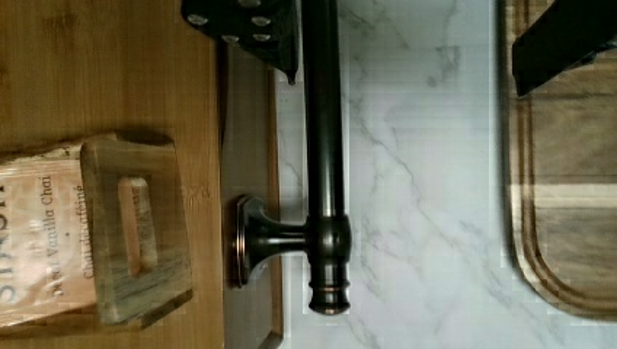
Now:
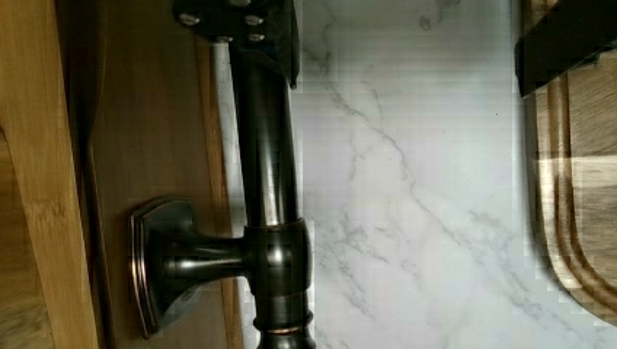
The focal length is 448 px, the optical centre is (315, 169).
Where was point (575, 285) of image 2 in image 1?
[535, 279]
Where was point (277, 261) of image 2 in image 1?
[329, 241]
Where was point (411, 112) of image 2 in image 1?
[420, 146]
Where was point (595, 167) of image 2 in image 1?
[551, 193]
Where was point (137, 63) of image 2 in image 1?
[241, 101]
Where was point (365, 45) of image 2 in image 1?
[389, 95]
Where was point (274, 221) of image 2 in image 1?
[328, 213]
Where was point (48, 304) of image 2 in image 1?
[192, 254]
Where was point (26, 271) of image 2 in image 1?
[183, 230]
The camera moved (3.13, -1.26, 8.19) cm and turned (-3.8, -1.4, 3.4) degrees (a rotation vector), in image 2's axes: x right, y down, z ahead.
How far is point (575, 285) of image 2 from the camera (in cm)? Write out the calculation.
Same point in image 1: (535, 279)
Lens distortion: small
Without the rotation = (535, 279) rotated by (3.8, 1.4, -3.4) degrees = (551, 236)
Disparity in y = 236 - 285 = -49 px
Pixels from centre = 236 - 169 = 67 px
Depth = (focal length * move down - pixels from centre * move ahead) / disparity = (448 * (-1.26) - 67 * 8.19) / (-49) = (-564.48 - 548.73) / (-49) = -1113.21 / (-49) = 22.7 cm
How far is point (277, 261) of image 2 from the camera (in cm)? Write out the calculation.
Same point in image 1: (329, 241)
Lens distortion: small
Without the rotation = (329, 241) rotated by (3.8, 1.4, -3.4) degrees = (343, 210)
Disparity in x = 343 - 277 = 66 px
Pixels from centre = 343 - 315 = 28 px
Depth = (focal length * move right - pixels from centre * move ahead) / disparity = (448 * 3.13 - 28 * 8.19) / 66 = (1402.24 - 229.32) / 66 = 1172.92 / 66 = 17.8 cm
